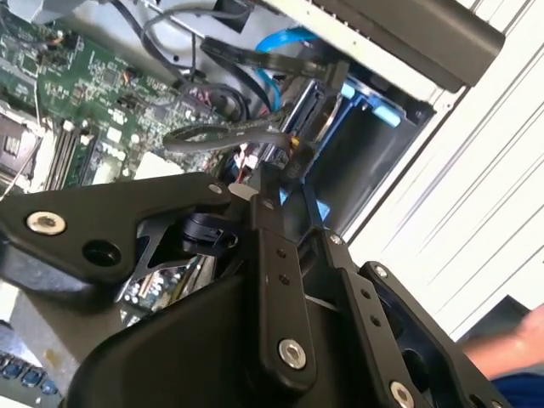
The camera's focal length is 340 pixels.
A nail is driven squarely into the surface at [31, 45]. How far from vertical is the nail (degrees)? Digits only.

2

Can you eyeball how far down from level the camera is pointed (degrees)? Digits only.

64

